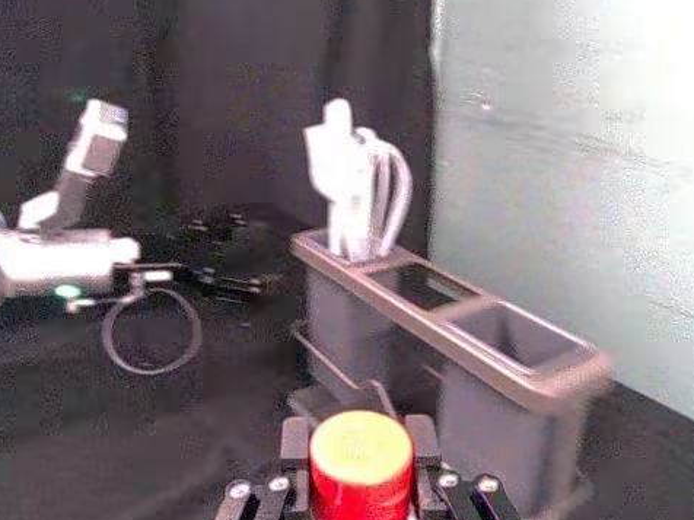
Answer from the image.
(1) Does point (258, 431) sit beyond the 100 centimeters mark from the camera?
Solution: no
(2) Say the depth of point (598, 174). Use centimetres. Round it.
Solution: 83
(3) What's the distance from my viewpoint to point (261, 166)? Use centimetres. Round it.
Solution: 100
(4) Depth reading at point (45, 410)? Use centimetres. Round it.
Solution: 48
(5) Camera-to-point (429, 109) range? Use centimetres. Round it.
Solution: 101
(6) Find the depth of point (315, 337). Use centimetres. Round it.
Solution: 46
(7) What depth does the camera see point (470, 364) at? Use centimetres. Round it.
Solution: 30
